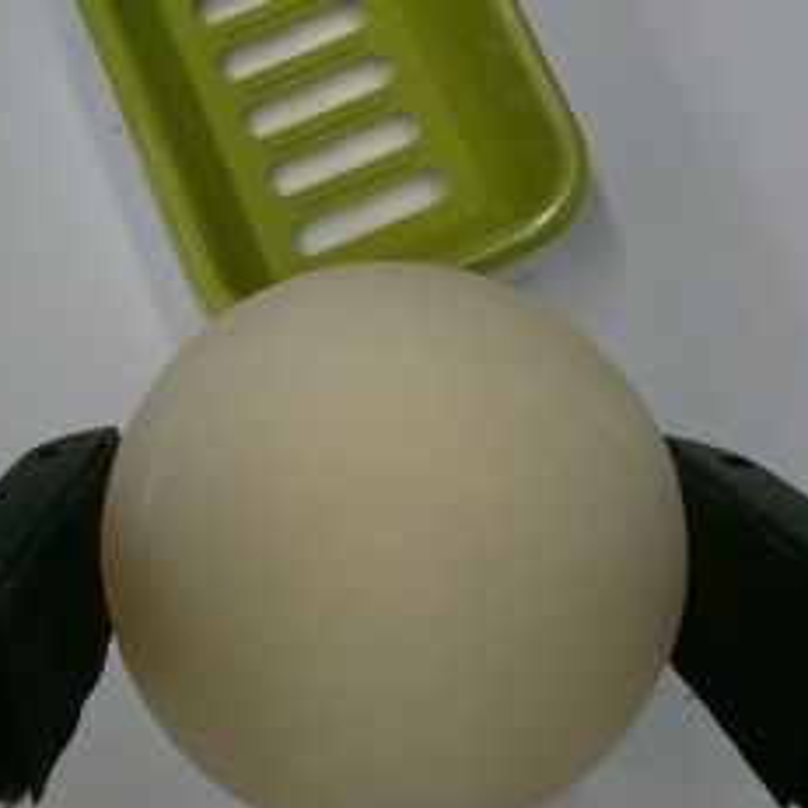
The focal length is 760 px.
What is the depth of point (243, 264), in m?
0.185
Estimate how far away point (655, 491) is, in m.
0.081
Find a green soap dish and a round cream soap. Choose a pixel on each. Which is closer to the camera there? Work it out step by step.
Green soap dish: pixel (351, 127), depth ≈ 19.9 cm
Round cream soap: pixel (393, 522), depth ≈ 7.5 cm
Depths: 7.5 < 19.9
Closer to the camera: round cream soap
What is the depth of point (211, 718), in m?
0.080
